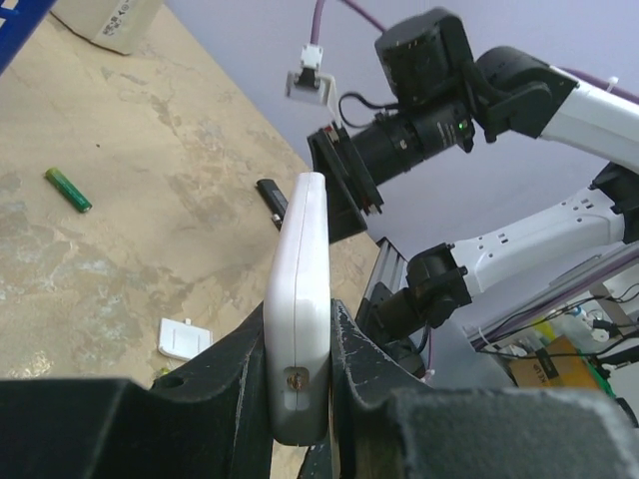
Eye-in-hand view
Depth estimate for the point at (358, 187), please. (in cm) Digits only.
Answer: 36.0
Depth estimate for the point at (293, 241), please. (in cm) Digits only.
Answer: 11.7
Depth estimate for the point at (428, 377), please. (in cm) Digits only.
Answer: 58.1
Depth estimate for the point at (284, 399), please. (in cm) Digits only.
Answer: 9.6
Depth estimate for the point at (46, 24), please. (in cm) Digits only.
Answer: 44.4
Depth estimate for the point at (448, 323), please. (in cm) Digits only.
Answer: 80.6
